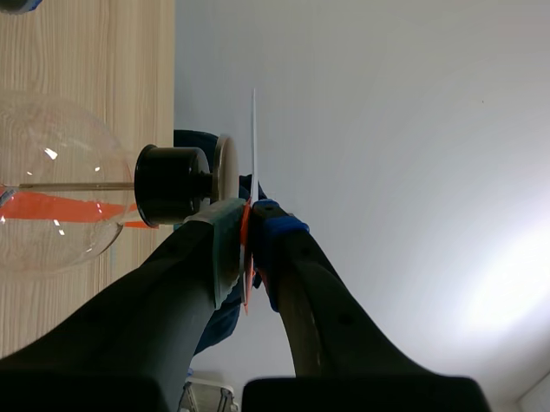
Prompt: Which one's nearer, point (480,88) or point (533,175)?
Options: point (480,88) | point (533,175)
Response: point (480,88)

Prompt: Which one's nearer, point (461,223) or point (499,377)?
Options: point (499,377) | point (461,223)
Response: point (461,223)

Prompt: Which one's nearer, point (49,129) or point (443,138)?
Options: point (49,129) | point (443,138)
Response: point (49,129)

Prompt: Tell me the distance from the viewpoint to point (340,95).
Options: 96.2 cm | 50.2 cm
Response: 96.2 cm

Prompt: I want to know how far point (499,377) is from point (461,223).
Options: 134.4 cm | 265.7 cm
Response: 134.4 cm

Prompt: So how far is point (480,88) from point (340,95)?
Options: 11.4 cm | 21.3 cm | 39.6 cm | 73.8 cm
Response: 39.6 cm

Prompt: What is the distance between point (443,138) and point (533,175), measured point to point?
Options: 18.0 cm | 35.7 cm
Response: 35.7 cm

